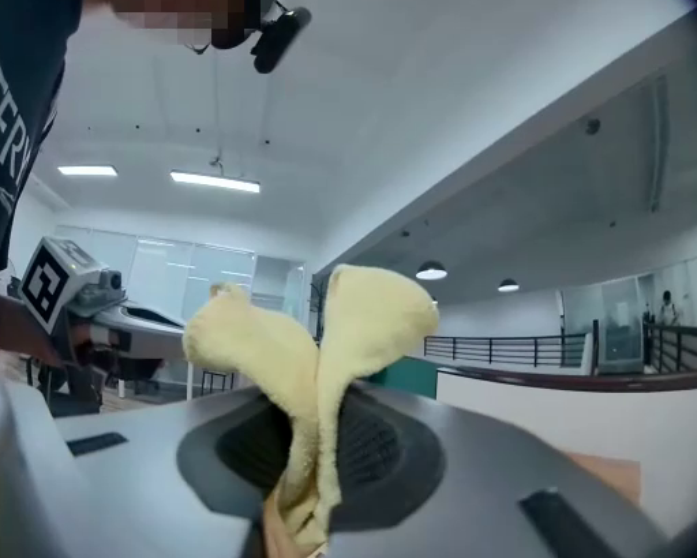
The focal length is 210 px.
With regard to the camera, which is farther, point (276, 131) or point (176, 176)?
point (276, 131)

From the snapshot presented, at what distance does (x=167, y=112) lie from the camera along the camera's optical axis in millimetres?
1650

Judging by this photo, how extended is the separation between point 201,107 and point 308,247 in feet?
8.991

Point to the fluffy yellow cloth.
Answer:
(353, 319)

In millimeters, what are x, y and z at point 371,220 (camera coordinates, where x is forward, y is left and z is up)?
(2031, -240, 586)

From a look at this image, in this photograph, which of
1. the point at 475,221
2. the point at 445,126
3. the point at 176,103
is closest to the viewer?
the point at 445,126

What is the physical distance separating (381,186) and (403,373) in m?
1.654

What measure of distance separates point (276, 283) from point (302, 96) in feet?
9.117

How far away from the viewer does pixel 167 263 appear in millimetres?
2514

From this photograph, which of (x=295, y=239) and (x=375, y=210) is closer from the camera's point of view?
(x=375, y=210)

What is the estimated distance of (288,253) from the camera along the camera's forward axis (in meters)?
3.405

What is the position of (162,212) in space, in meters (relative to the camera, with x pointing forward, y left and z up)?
(2.554, 3.103, 1.138)

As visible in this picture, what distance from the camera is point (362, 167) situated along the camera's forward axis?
7.633 ft

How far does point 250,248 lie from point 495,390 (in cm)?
342.0

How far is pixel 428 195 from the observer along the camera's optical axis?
1403 millimetres

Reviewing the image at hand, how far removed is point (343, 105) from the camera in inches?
81.33

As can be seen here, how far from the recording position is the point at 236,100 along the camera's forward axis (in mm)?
1819

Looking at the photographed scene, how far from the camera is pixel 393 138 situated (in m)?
1.758
